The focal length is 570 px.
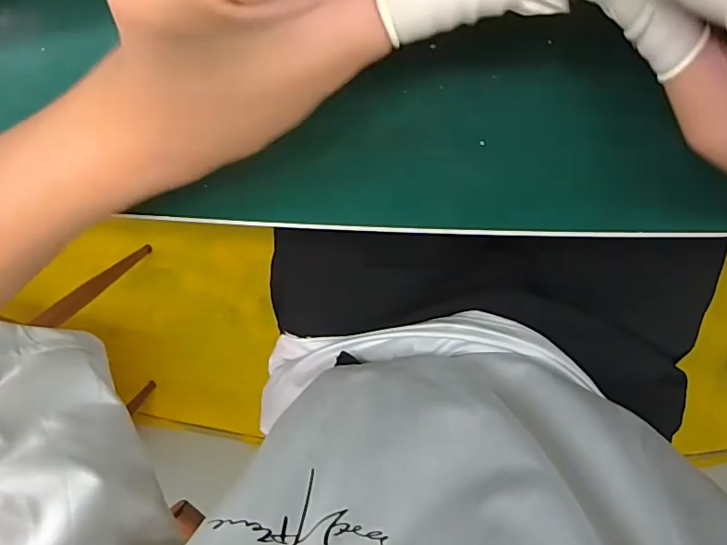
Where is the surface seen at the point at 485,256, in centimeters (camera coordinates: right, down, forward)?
(10.1, -1.1, 46.4)

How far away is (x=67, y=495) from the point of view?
0.23 m

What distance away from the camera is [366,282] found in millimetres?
477

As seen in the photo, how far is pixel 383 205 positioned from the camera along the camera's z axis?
0.21 metres

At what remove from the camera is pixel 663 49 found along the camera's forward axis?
0.12 metres

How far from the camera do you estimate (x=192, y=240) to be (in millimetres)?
1218

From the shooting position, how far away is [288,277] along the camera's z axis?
519mm

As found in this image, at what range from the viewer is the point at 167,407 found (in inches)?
56.75

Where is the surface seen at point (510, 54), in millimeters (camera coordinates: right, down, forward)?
(54, -74, 185)

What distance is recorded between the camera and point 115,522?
237mm

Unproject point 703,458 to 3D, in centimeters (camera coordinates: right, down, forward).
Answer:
(91.9, 52.9, 126.0)

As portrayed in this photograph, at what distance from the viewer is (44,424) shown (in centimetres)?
25.3
